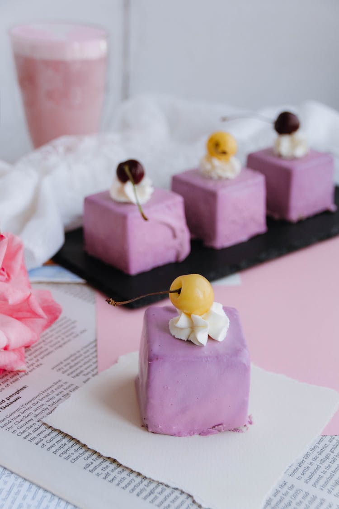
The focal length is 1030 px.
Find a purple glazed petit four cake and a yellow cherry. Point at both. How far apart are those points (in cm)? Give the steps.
Purple glazed petit four cake: pixel (193, 367), depth: about 48.5 cm
Yellow cherry: pixel (192, 294), depth: about 48.8 cm
Offset in the image plane: about 3.4 cm
Depth offset = 48.8 - 48.5 = 0.3 cm
Total distance = sqrt(offset in the image plane^2 + depth offset^2) = sqrt(3.4^2 + 0.3^2) = 3.4 cm
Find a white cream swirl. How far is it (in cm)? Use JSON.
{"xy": [201, 325], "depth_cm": 48.8}
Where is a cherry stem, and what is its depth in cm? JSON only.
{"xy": [142, 297], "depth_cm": 49.7}
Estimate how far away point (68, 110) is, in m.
0.88
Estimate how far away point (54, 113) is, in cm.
87.7
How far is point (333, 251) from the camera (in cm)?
71.0
